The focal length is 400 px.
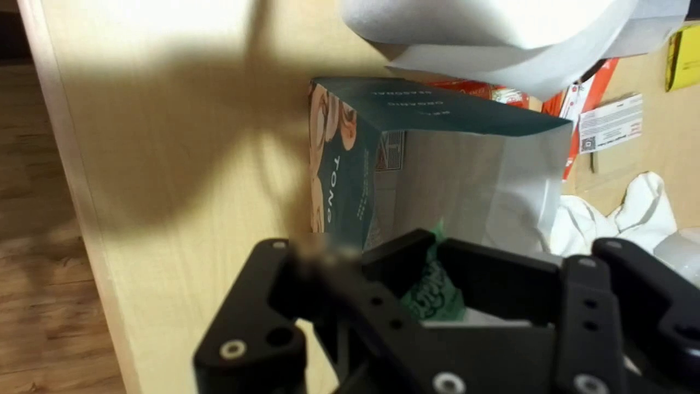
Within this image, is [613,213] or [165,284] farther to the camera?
[613,213]

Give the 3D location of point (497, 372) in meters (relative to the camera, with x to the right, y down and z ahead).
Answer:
(0.030, 0.036, 0.083)

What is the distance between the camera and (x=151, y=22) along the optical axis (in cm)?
39.0

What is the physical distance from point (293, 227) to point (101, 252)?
8.59 inches

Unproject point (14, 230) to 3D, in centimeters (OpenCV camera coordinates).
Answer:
(-92.1, 8.8, 109.6)

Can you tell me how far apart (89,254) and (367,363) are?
482 millimetres

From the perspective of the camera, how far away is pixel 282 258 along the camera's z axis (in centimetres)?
12.2

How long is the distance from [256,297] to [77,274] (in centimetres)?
134.1

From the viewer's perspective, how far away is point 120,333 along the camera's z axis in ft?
1.648

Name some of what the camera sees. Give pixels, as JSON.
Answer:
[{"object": "green packet", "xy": [437, 302]}]

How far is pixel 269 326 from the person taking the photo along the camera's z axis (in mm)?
93

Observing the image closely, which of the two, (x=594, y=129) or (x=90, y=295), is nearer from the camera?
(x=594, y=129)

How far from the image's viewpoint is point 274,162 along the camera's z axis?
0.461 metres

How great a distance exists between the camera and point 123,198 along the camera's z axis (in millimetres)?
442

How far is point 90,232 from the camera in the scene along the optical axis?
448mm

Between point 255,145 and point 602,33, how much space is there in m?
0.347

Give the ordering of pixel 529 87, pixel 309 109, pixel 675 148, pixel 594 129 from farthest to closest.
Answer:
pixel 675 148
pixel 594 129
pixel 309 109
pixel 529 87

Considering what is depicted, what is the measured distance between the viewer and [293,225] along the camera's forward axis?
493 millimetres
